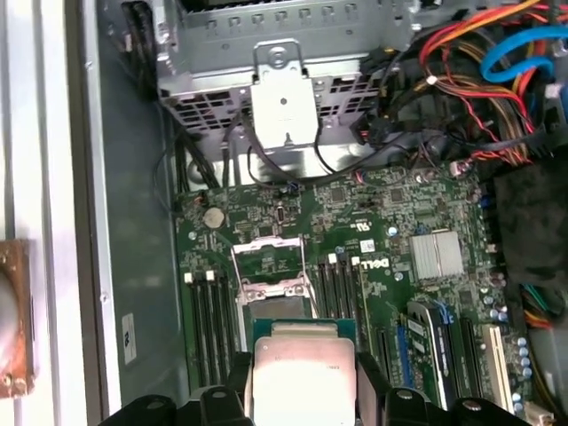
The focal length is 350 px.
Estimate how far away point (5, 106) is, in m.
0.387
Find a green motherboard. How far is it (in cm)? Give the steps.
Location: (387, 252)
Opposite edges: (183, 310), (500, 285)
Apparent size = √((500 - 183)² + (310 - 285)²) = 318 px
Physical size ≈ 30.7 cm
Distance = focal length · physical size / apparent size = 350 · 30.7 / 318 = 33.8 cm
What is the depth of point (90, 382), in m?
0.187
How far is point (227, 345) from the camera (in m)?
0.331
